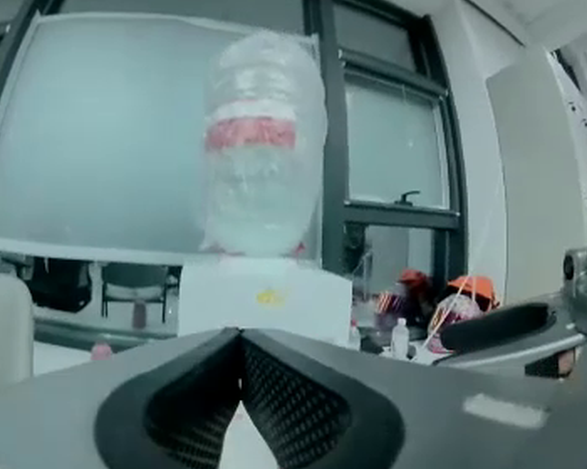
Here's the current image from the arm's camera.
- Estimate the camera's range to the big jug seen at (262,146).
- 43.0 centimeters.
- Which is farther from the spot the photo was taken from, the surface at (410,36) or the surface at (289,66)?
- The surface at (410,36).
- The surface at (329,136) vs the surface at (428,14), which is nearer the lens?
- The surface at (329,136).
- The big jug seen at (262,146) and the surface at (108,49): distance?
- 114.3 centimeters.
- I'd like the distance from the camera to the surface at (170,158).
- 94.6 centimeters.
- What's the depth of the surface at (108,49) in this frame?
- 80.5 centimeters.
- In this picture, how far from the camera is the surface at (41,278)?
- 82.0 centimeters.
